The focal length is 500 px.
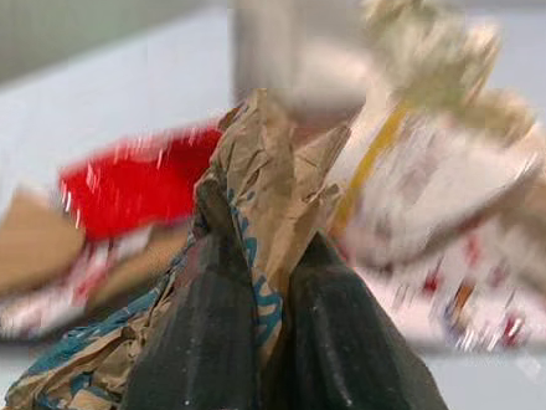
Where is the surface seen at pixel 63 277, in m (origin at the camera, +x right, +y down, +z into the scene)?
(-0.097, 0.034, 0.224)

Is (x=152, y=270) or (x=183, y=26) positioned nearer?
(x=152, y=270)

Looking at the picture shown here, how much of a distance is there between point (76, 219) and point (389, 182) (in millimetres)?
158

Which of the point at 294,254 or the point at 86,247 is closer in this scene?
the point at 294,254

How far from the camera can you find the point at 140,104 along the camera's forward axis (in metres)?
0.451

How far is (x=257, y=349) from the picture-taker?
0.060 m

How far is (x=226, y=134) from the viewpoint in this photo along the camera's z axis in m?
0.097

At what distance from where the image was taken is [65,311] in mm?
193

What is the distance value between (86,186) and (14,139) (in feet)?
0.592

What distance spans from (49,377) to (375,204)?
0.477 ft

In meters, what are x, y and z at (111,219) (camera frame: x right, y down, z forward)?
(-0.084, 0.008, 0.254)

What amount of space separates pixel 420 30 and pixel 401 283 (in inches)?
5.00

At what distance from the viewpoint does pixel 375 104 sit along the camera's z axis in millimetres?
225

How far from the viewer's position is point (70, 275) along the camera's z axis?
0.733ft

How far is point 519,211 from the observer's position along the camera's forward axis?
0.740 ft

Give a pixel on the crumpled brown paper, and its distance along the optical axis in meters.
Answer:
(252, 241), 0.076 meters

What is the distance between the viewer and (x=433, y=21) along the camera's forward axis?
10.07 inches

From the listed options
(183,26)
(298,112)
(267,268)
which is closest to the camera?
(267,268)
